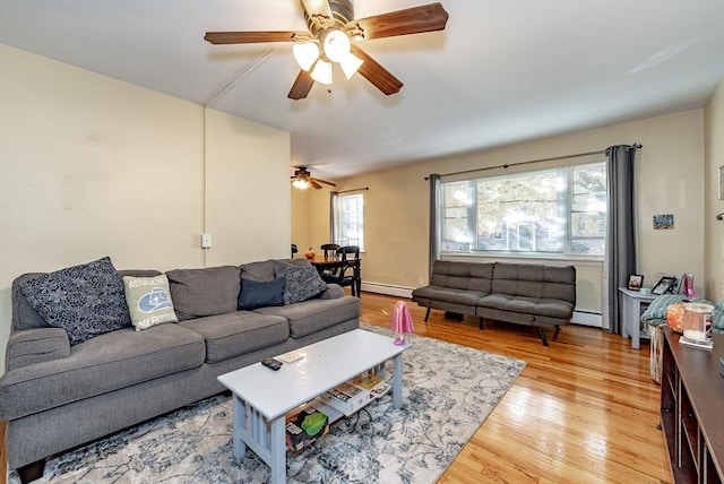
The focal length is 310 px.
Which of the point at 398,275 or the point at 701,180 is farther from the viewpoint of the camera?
the point at 398,275

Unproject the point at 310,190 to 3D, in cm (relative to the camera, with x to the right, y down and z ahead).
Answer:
(-122, -122, 740)

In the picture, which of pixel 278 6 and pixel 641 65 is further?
pixel 641 65

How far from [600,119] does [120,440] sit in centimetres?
502

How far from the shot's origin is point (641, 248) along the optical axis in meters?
3.56

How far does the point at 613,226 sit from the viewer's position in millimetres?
3613

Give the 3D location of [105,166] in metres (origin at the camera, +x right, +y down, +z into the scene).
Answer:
(-2.12, -0.62, 2.60)

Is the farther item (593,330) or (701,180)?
(593,330)

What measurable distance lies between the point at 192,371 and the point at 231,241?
1615 millimetres

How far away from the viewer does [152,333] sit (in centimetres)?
208

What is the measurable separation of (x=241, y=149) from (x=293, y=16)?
1893mm

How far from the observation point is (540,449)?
172 centimetres

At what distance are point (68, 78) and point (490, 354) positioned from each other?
427 cm

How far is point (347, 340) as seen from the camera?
224 cm

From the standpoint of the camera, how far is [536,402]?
86.7 inches

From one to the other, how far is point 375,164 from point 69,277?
445 cm

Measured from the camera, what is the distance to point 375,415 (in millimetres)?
2020

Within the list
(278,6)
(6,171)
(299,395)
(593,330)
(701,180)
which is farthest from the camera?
(593,330)

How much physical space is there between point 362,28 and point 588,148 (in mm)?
3599

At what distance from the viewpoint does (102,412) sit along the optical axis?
170 centimetres

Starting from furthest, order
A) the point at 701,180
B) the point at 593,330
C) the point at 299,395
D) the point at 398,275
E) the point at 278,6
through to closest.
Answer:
the point at 398,275
the point at 593,330
the point at 701,180
the point at 278,6
the point at 299,395

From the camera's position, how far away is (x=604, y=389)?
7.74 feet

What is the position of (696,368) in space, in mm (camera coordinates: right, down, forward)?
(1362, 514, 1277)
